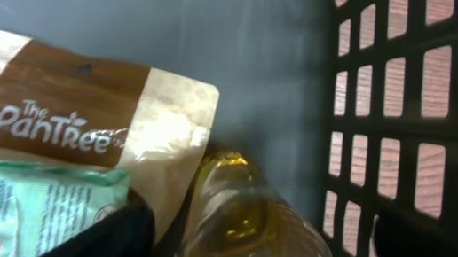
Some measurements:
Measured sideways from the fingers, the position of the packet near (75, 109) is 9.8cm left.
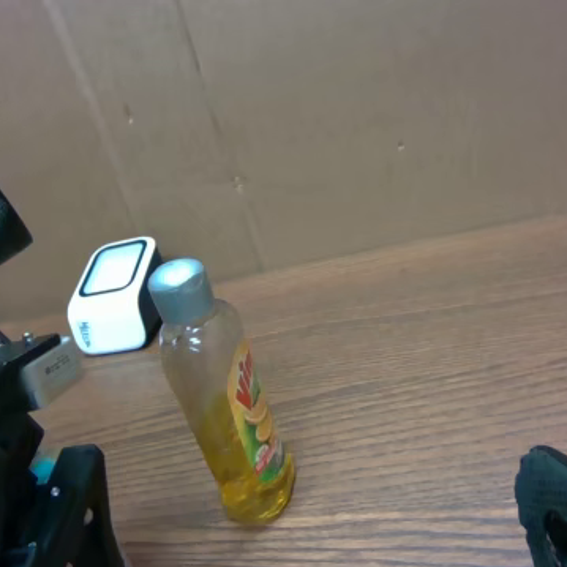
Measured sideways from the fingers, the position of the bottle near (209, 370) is 3.5cm left.
